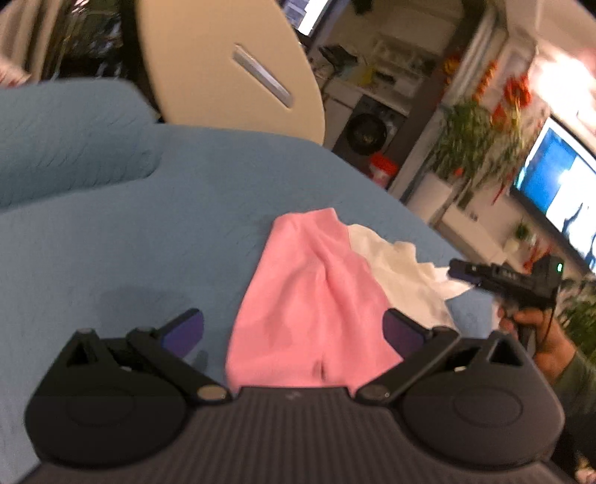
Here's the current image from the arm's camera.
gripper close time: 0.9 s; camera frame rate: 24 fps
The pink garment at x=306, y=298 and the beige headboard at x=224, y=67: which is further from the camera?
the beige headboard
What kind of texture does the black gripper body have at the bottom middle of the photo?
fine ridges
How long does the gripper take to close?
0.9 s
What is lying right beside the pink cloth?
a cream-white cloth
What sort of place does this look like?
It looks like the inside of a home, with a screen on the wall and potted plants.
